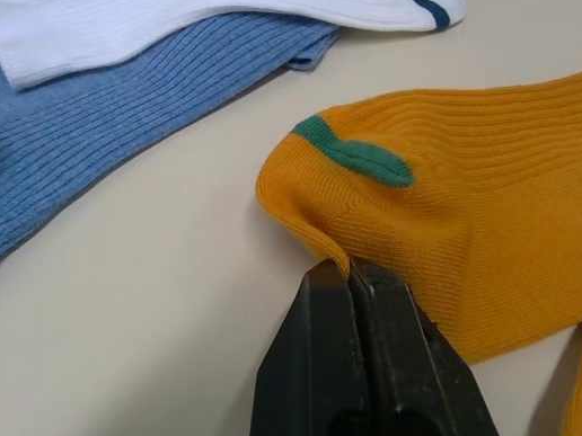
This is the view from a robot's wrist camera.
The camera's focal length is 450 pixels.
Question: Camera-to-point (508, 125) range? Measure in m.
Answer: 0.136 m

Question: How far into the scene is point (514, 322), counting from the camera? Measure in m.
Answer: 0.102 m

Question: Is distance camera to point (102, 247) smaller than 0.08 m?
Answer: no

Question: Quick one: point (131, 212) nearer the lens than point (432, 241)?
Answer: no

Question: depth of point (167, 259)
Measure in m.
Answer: 0.113 m

